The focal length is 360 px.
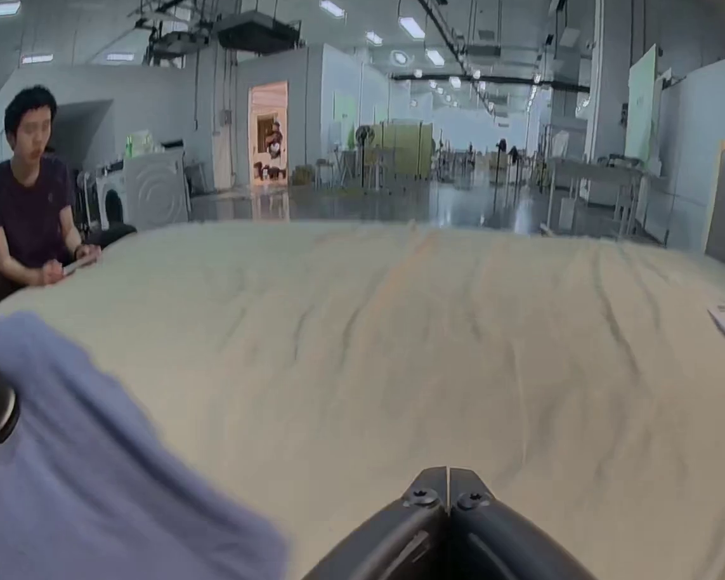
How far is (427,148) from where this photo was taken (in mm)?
6422

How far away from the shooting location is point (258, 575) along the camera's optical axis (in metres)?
0.178

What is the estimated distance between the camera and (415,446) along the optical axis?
26.7 centimetres

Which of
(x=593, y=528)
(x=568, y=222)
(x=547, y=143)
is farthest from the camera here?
(x=547, y=143)

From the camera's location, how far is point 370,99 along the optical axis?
688.8 centimetres

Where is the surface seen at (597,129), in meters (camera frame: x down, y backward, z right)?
(-2.590, -4.373, 3.434)

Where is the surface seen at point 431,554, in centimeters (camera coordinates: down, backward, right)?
(6.1, -6.8, 1.3)

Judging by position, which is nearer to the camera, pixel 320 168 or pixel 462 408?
pixel 462 408

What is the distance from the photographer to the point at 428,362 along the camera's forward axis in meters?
0.378

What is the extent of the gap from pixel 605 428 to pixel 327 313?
1.223 ft

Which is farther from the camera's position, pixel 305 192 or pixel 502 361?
pixel 305 192

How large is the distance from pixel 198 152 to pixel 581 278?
7.921 metres

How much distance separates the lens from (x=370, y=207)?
181.17 inches

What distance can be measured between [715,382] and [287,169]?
761.7 centimetres

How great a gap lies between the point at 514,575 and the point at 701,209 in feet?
10.609

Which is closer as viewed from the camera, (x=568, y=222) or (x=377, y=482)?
(x=377, y=482)

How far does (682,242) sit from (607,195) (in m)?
2.690

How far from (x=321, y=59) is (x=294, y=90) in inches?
31.91

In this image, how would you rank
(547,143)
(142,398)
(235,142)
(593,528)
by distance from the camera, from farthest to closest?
(235,142)
(547,143)
(142,398)
(593,528)

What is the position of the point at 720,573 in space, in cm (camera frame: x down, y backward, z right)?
(18.4, -9.5, 21.5)

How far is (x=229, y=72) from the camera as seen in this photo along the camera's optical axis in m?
6.659

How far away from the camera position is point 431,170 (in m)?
6.522

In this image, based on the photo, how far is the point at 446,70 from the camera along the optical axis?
640.3 cm
